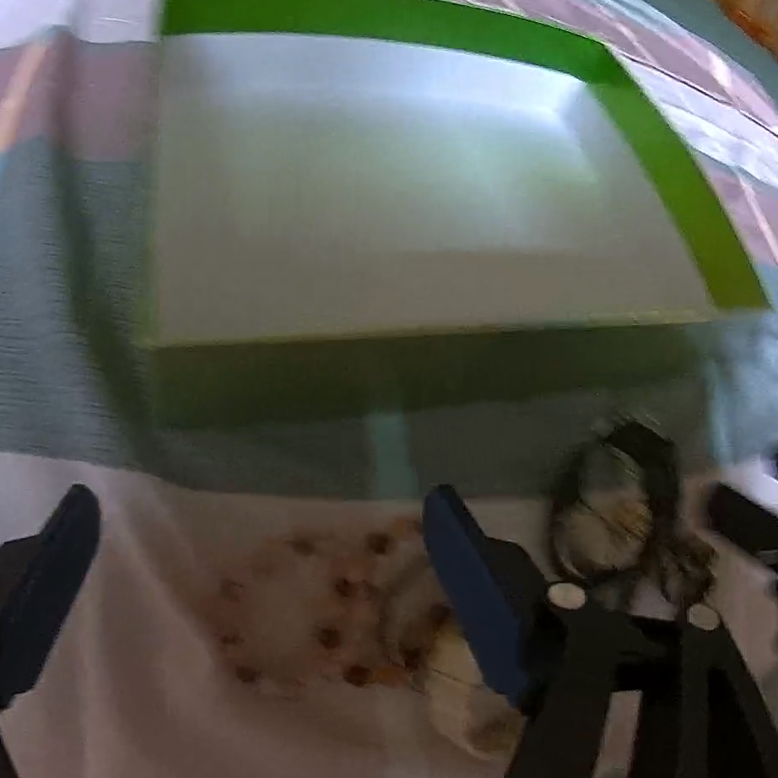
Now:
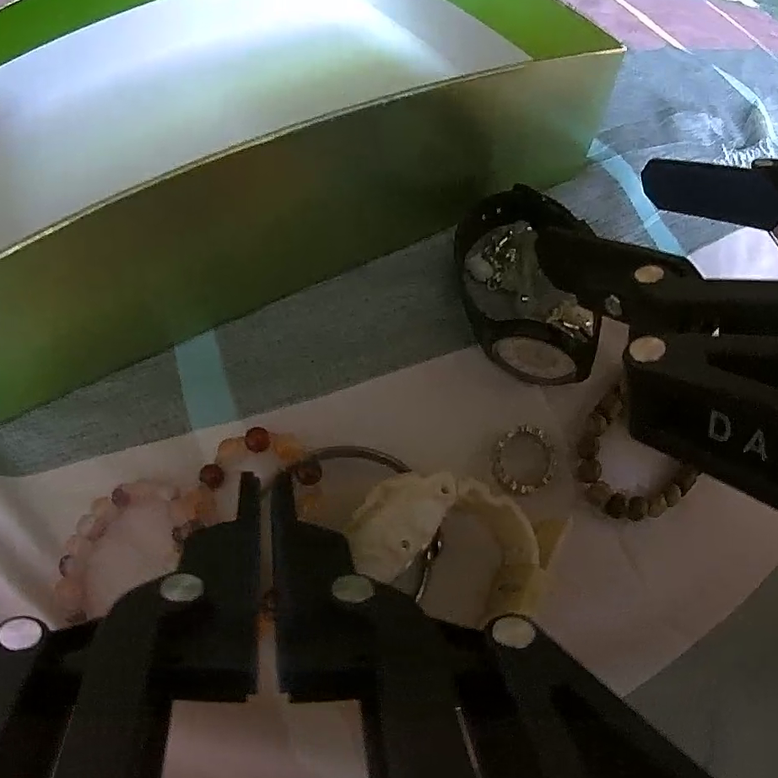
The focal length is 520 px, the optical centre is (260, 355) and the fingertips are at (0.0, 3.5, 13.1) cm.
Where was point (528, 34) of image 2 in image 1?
[701, 249]
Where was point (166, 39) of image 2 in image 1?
[388, 79]
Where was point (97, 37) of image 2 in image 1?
[327, 49]
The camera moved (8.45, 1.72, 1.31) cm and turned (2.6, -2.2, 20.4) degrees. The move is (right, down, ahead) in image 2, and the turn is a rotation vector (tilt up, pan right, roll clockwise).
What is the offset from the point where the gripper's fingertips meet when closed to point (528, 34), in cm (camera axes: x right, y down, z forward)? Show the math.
Match in image 1: (701, 249)
Lens distortion: too large to triangulate
Depth by eye ≈ 17.4 cm
Right of the camera ≈ 11.8 cm
Down from the camera ≈ -14.2 cm
From the fingertips = (right, down, depth) - fingertips = (11.8, -14.2, 17.4) - (0.0, 3.5, 13.1) = (11.8, -17.7, 4.3) cm
Between the fingers? no
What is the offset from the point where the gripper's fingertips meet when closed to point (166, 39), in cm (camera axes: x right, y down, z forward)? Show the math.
Match in image 1: (388, 79)
Lens distortion: too large to triangulate
Depth by eye ≈ 26.0 cm
Right of the camera ≈ -5.5 cm
Down from the camera ≈ -18.5 cm
From the fingertips = (right, down, depth) - fingertips = (-5.5, -18.5, 26.0) - (0.0, 3.5, 13.1) = (-5.5, -22.0, 12.9) cm
Between the fingers? no
